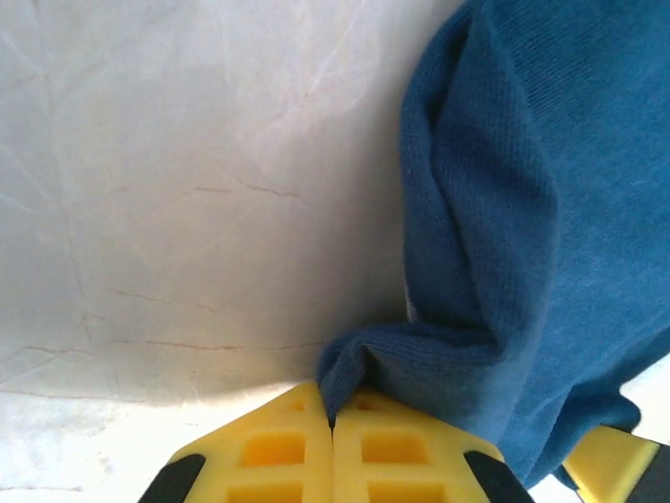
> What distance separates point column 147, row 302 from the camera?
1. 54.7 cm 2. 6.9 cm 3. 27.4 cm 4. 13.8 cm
2
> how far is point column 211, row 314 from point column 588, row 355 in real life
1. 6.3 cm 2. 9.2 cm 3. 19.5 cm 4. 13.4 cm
4
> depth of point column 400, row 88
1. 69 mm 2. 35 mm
1
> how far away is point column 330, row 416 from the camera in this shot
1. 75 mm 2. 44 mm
1
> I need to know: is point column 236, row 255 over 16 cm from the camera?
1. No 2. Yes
1
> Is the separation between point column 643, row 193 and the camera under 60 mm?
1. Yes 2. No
2
